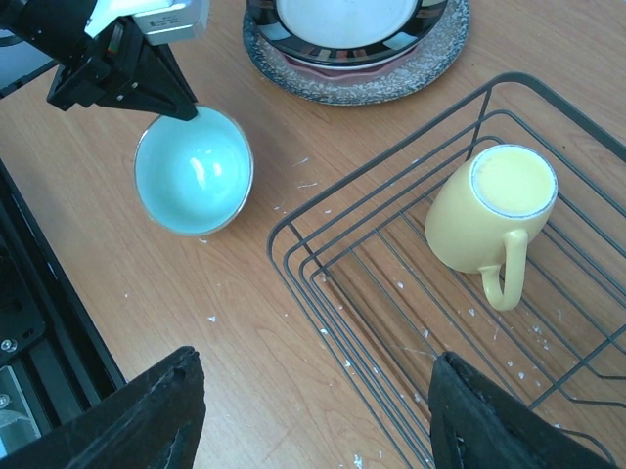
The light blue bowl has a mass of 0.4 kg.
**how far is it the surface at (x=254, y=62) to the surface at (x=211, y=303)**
28.2 centimeters

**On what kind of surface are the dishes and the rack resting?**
They are resting on a light brown surface with a wood-grain appearance.

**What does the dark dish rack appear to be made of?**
Coated metal wire

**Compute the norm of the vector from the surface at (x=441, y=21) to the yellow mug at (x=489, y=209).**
31.8 centimeters

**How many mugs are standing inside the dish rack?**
One mug

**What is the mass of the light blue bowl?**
The mass of the light blue bowl is 0.4 kg.

